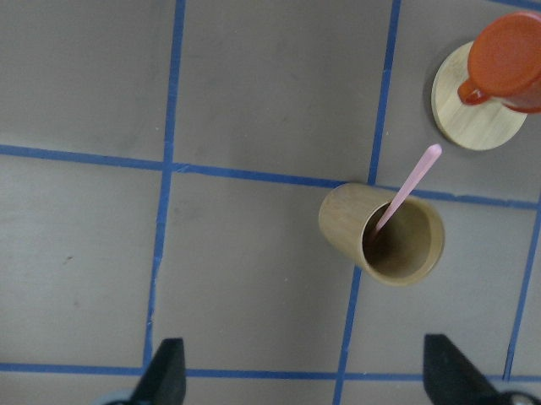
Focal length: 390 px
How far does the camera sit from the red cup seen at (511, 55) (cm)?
31.0 cm
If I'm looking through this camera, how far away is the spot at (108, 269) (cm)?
43.7 cm
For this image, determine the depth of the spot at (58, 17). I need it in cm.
39.6 cm
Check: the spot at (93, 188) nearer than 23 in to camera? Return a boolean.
true
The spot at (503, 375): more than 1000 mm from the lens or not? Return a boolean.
false
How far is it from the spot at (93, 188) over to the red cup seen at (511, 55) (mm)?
412 mm
